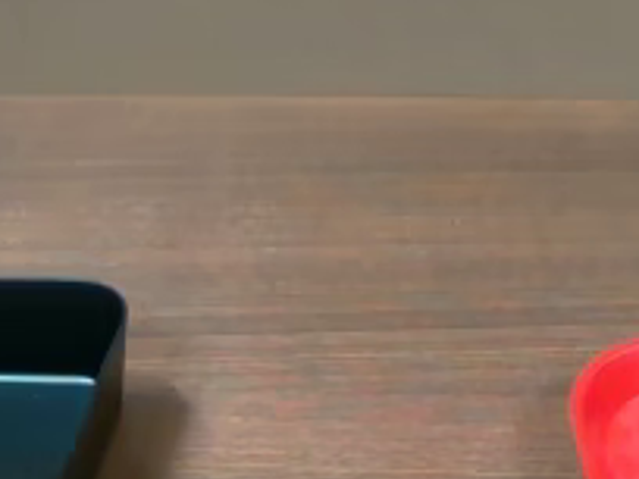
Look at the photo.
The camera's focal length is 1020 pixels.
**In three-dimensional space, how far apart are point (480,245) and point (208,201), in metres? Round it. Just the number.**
0.14

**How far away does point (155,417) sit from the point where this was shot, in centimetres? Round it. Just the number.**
37

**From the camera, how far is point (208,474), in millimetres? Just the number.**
346

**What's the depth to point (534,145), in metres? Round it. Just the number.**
0.55

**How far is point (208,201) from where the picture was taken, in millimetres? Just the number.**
511

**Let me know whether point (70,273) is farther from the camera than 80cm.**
Nope

